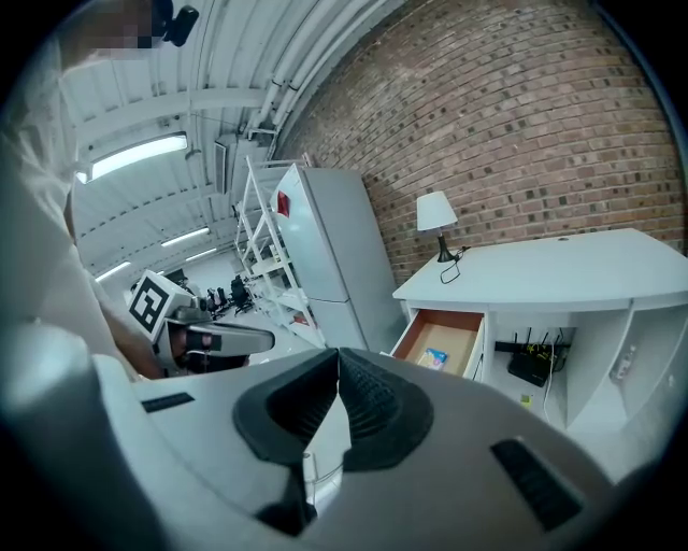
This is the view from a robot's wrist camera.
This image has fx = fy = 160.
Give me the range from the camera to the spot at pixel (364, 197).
115.3 centimetres
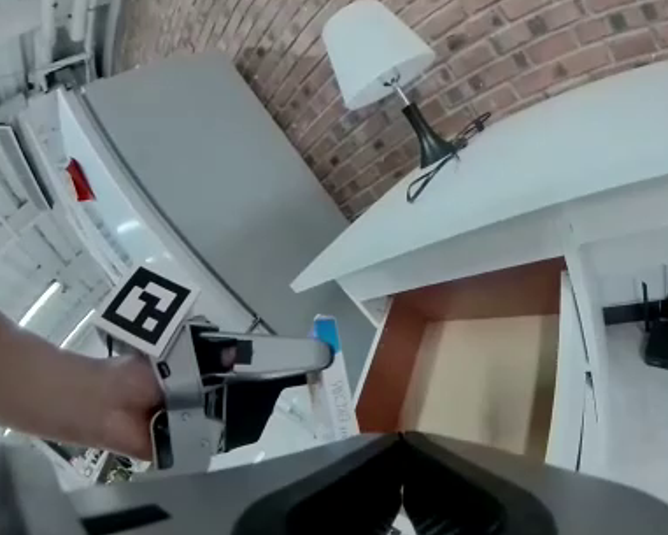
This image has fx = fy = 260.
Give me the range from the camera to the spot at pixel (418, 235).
20.7 centimetres
